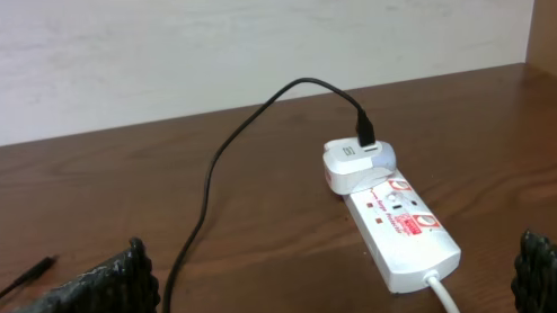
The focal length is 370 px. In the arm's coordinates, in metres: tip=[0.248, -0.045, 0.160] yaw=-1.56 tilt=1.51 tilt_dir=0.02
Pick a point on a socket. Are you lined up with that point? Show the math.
Socket: pixel (404, 230)
Where the gripper would land if lowered vertically: below the image
Error right in the image ≈ 0.052 m
Error up in the image ≈ 0.168 m
Image right, in the arm's axes = (cos(yaw), sin(yaw)) = (cos(-1.56), sin(-1.56)) = (0.011, -1.000)
Image up, in the arm's axes = (-sin(yaw), cos(yaw)) = (1.000, 0.011)
Move = error right × image right + error up × image up = 0.052 × (0.011, -1.000) + 0.168 × (1.000, 0.011) = (0.169, -0.050) m
New position = tip + move = (0.248, -0.045) + (0.169, -0.050) = (0.417, -0.095) m
Distance to move = √(0.169² + (-0.050)²) = 0.176 m
Lined up (within 0.02 m)? 0.176 ≥ 0.02, so no
